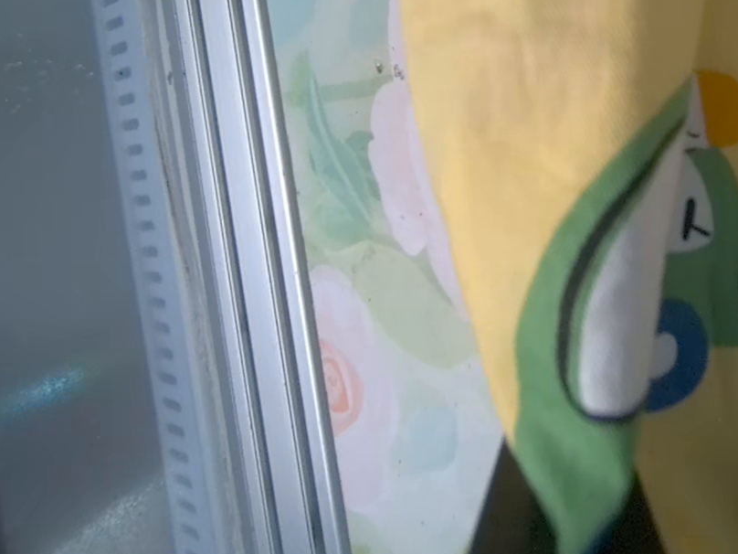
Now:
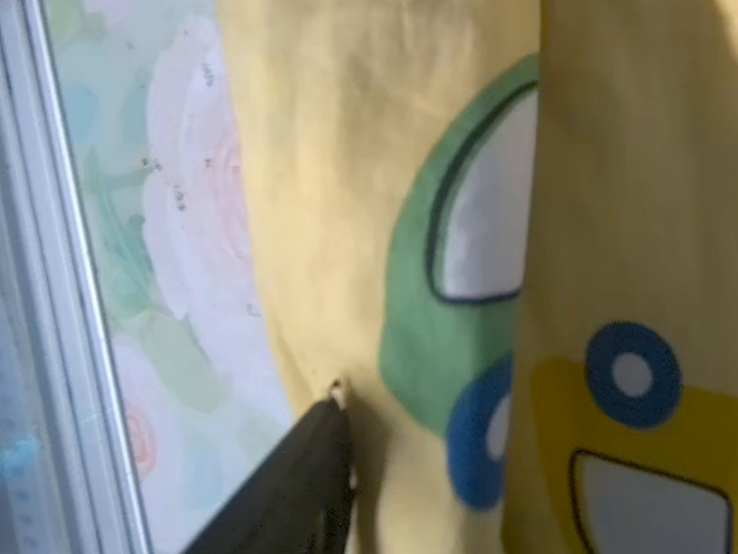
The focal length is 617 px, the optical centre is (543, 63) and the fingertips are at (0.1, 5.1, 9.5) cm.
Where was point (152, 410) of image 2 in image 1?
[358, 355]
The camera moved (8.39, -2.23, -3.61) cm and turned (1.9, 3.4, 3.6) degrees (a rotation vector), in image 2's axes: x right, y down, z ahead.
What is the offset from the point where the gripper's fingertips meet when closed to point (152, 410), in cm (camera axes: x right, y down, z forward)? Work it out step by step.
Match in image 1: (358, 355)
Lens distortion: small
With the camera's turn undone = (358, 355) rotated by (-1.9, -3.4, -3.6) degrees = (334, 399)
Parallax in x = 334 - 152 = 182 px
Pixels from centre = 334 - 543 = -209 px
Depth = (focal length * move right - pixels from centre * move ahead) / parallax = (617 * 8.39 - (-209) * (-3.61)) / 182 = (5176.63 - 754.49) / 182 = 4422.14 / 182 = 24.3 cm
Right of the camera: about -15.5 cm
Down from the camera: about 12.8 cm
From the fingertips = (right, down, depth) - fingertips = (-15.5, 12.8, 24.3) - (0.1, 5.1, 9.5) = (-15.6, 7.7, 14.8) cm
Would the fingertips close on that exact spot? no
